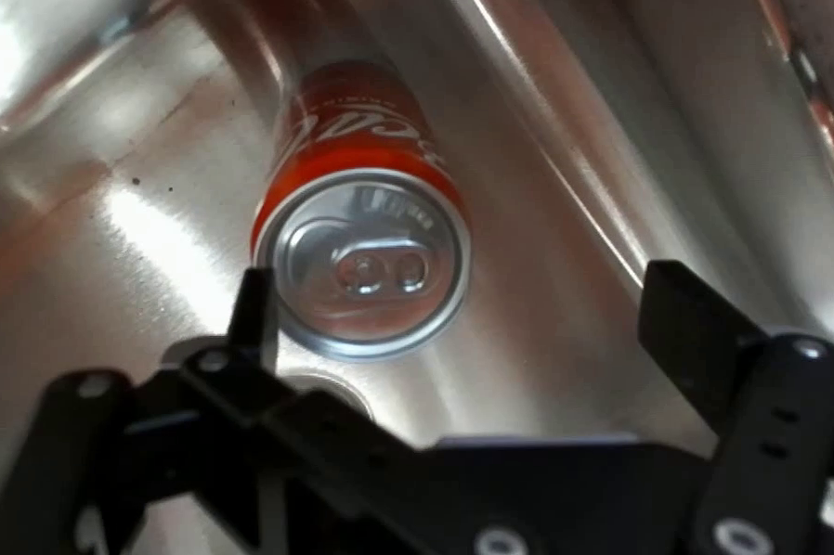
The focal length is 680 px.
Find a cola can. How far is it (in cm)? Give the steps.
Position in the image: (359, 233)
Opposite edges: (252, 255), (449, 174)
Apparent size = sqrt((449 - 252)**2 + (255 - 174)**2) = 213 px
Physical size ~ 5.1 cm
Distance = focal length * physical size / apparent size = 680 * 5.1 / 213 = 16.3 cm
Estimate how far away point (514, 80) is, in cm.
23.5
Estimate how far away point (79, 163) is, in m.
0.26
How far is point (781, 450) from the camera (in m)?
0.09
